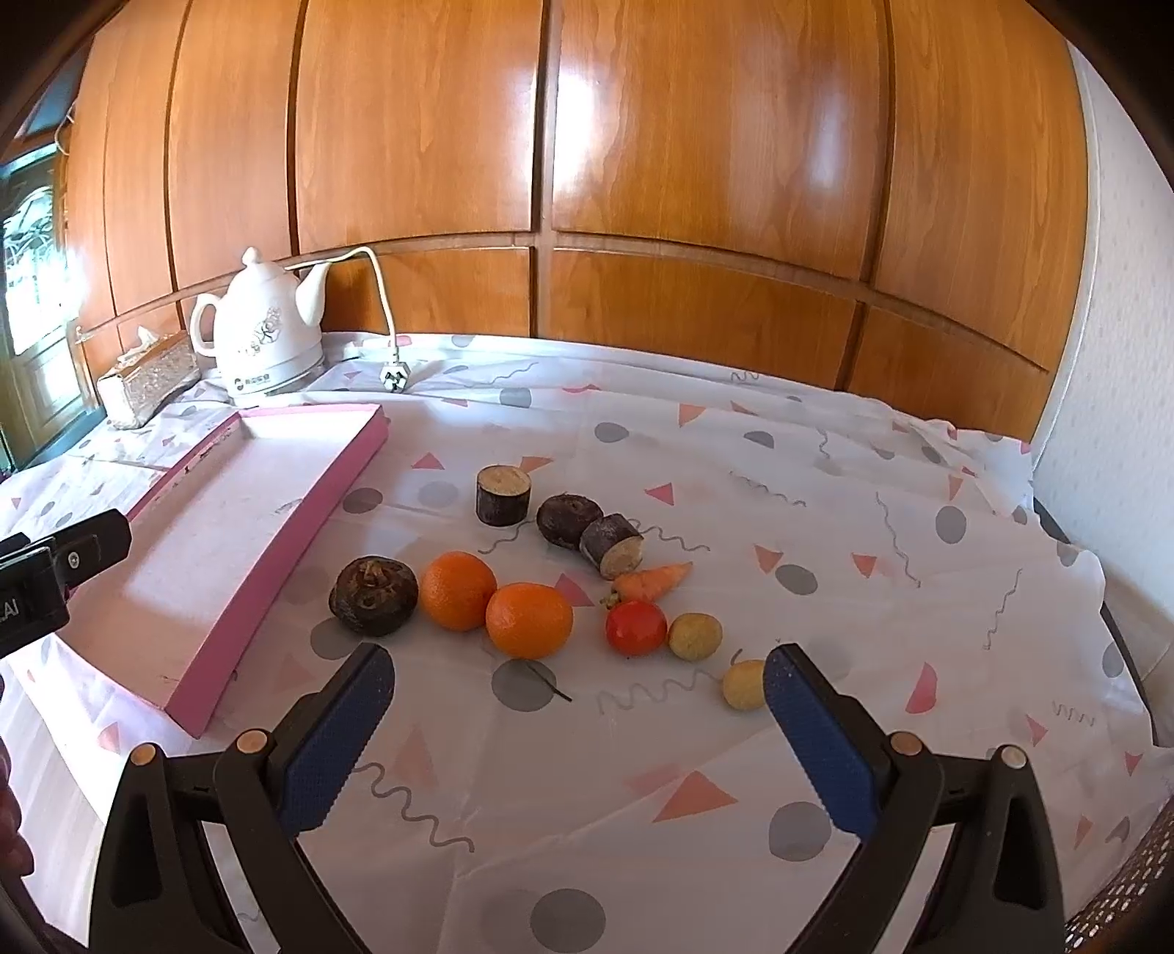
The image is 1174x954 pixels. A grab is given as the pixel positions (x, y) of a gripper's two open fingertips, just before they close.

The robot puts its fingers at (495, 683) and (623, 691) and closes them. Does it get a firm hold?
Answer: No

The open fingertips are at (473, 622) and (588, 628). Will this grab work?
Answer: Yes

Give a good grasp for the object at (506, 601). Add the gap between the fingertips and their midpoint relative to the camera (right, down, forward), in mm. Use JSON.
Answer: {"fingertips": [[444, 640], [612, 624]], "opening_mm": 83, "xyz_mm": [-23, 59, 212]}

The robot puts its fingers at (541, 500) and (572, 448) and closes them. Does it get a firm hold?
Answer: No

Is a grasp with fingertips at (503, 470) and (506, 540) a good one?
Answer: Yes

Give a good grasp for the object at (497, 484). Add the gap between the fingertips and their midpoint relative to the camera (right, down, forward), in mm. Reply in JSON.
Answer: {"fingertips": [[464, 499], [545, 504]], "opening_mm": 55, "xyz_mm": [-48, -7, 299]}

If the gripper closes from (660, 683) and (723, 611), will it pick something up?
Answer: Yes

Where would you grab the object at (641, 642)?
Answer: [[675, 610], [677, 678]]

